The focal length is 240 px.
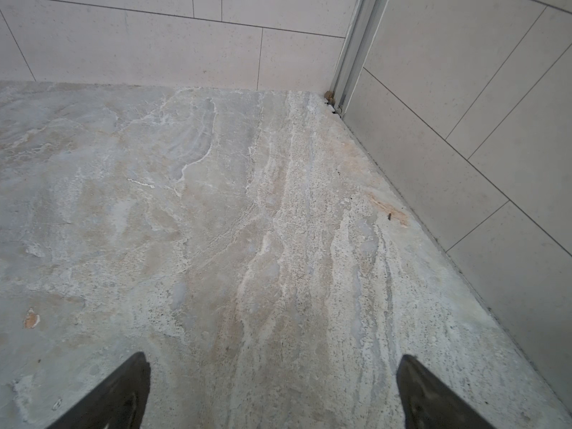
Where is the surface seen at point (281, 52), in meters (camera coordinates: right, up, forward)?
(-0.008, 0.237, 0.384)

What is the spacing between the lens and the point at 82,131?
0.265 meters

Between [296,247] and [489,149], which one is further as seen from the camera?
[489,149]

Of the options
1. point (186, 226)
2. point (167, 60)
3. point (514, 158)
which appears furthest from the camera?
point (167, 60)

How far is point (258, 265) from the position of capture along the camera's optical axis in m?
0.199

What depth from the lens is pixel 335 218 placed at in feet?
0.811

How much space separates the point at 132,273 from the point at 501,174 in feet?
1.131

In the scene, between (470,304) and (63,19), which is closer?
(470,304)

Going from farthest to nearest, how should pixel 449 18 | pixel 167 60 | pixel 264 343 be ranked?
pixel 167 60 > pixel 449 18 > pixel 264 343

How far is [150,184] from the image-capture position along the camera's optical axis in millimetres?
232

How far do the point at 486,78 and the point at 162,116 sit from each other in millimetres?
366

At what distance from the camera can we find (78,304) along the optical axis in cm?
15.6

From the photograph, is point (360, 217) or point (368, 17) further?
point (368, 17)

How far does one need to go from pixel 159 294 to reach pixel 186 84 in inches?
12.37

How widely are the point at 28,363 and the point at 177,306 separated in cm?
8.2

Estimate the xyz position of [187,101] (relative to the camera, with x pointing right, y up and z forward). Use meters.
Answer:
(-0.140, 0.149, 0.342)

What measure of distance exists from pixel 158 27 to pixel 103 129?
0.495ft

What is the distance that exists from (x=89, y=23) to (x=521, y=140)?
1.610 ft

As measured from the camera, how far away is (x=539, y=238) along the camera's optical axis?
223 millimetres

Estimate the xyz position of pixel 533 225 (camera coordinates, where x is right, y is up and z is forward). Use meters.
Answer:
(0.226, -0.010, 0.226)

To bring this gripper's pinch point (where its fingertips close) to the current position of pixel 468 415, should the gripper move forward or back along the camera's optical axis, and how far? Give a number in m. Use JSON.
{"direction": "back", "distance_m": 0.031}

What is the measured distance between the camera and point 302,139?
33.4 centimetres

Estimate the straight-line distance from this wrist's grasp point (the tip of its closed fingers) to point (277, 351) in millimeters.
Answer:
75

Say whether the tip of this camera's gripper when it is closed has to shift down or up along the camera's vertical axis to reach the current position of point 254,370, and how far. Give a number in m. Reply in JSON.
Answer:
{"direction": "down", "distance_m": 0.041}

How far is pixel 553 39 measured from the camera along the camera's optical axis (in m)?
0.205

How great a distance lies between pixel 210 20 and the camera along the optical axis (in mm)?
332

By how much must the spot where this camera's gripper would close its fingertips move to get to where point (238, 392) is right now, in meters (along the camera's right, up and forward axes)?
(-0.027, -0.048, 0.049)
